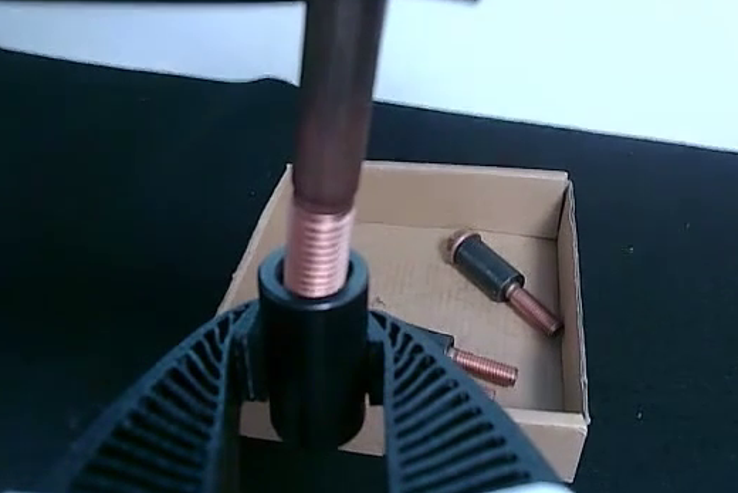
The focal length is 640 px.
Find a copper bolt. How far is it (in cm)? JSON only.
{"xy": [490, 370], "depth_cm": 28.3}
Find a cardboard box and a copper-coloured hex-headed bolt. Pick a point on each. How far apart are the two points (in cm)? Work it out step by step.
Cardboard box: pixel (412, 205), depth ~ 36.1 cm
Copper-coloured hex-headed bolt: pixel (466, 249), depth ~ 32.9 cm
Gap across the image ~ 3.3 cm
Depth gap = 36.1 - 32.9 = 3.2 cm
Total distance = sqrt(gap across the image**2 + depth gap**2) = sqrt(3.3**2 + 3.2**2) = 4.6 cm
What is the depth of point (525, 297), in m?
0.309
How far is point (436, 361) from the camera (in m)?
0.109
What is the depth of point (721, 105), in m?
0.384
